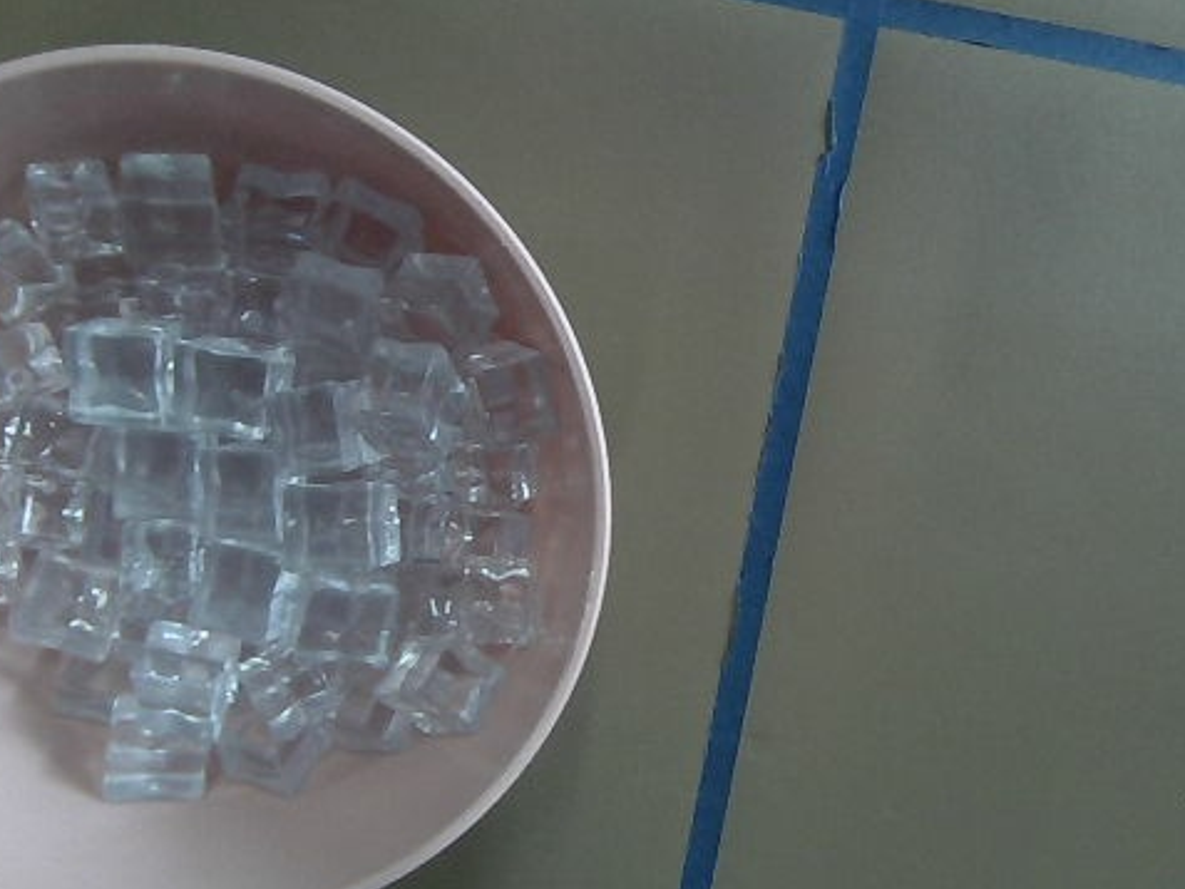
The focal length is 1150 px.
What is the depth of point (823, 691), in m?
0.365
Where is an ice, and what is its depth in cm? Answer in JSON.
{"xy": [125, 358], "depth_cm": 29.4}
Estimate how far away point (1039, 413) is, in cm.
35.7
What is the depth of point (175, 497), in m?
0.298
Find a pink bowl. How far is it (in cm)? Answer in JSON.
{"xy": [18, 830], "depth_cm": 28.6}
